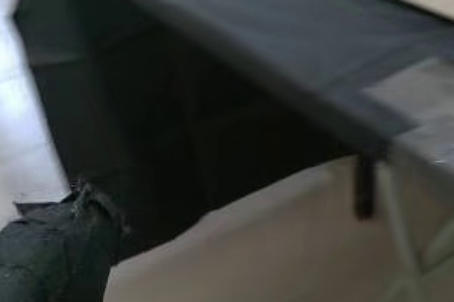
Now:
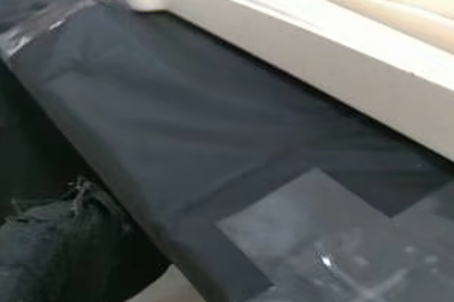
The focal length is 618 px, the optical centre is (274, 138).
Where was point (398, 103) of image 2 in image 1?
out of view
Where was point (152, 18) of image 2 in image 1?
out of view
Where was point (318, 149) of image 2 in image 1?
[430, 45]
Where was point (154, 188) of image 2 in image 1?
[297, 67]
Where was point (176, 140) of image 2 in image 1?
[306, 36]
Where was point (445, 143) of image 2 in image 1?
out of view
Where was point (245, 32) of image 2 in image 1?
out of view
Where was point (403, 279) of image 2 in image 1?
out of view
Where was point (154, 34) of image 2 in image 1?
out of view
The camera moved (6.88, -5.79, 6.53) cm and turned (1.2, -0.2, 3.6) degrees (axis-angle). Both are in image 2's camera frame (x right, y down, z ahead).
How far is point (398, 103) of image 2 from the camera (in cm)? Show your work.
Match in image 1: out of view, so can't triangulate
Depth ≈ 30.1 cm
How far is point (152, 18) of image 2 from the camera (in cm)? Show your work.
Match in image 1: out of view, so can't triangulate
Depth ≈ 50.0 cm
